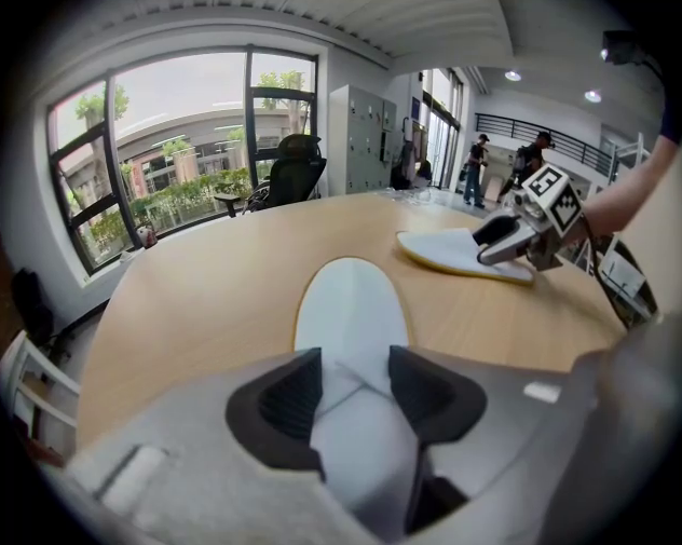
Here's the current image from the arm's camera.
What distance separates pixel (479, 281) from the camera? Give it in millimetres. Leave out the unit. 177
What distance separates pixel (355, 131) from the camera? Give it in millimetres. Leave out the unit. 1498
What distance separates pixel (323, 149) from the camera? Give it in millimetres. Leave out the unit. 1869
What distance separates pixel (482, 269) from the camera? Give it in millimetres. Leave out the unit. 189
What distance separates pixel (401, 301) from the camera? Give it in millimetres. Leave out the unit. 142
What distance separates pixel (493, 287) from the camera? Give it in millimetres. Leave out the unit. 162
